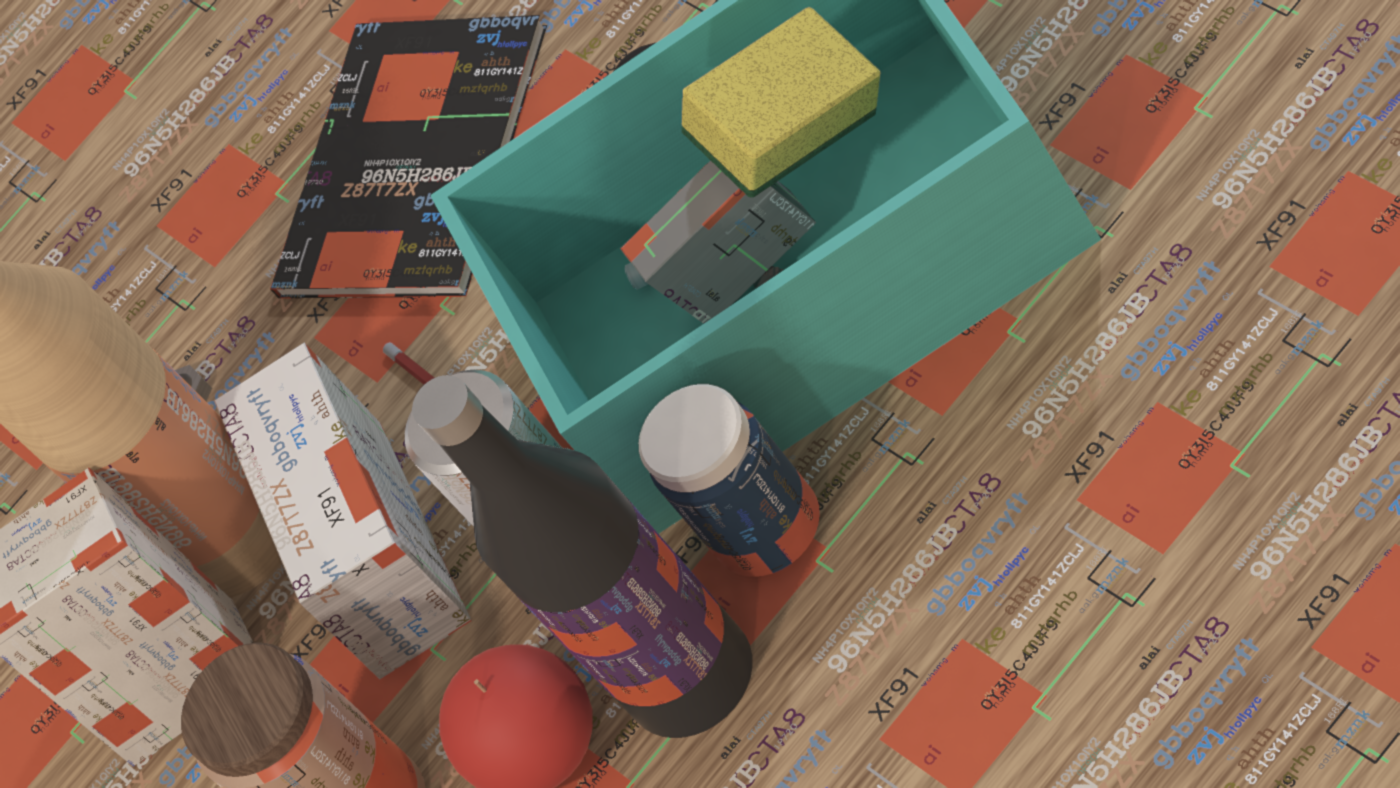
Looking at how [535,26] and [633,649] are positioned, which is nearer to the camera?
[633,649]

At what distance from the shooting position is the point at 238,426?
88.42 inches

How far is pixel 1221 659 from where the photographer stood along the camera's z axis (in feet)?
6.635

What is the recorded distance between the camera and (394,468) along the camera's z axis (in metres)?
2.287

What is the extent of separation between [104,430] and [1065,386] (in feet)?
1.726

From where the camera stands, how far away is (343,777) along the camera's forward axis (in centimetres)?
210.2

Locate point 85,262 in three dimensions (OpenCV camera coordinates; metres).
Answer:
(-0.389, -0.083, 2.501)

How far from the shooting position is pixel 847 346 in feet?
7.095

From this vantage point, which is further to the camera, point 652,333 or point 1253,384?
point 652,333

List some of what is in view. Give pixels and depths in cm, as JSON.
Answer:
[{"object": "bottle", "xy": [592, 569], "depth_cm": 199.5}, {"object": "box", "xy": [715, 241], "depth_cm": 220.4}]

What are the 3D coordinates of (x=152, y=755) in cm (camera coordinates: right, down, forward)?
(-31.5, 20.8, 227.7)

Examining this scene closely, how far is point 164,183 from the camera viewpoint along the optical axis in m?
2.508

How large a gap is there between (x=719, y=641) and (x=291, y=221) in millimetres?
495

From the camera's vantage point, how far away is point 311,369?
7.366 feet

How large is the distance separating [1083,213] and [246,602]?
1.777 feet

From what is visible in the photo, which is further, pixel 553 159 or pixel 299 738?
pixel 553 159

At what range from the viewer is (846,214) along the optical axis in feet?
7.434

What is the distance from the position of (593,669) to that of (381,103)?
512 mm
